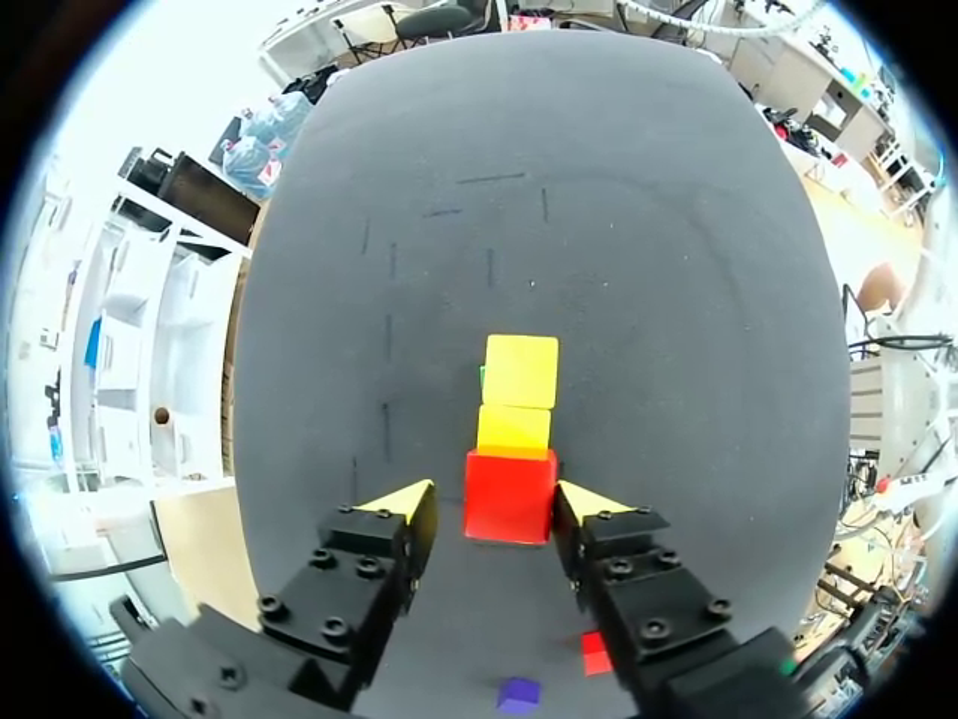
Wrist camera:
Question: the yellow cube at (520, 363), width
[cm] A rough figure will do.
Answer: Approx. 3 centimeters.

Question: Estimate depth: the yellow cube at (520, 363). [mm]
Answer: Approx. 133 millimeters.

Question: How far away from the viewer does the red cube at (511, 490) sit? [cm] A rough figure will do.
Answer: Approx. 10 centimeters.

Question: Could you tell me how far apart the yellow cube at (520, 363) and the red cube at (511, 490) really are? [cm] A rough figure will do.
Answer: Approx. 5 centimeters.

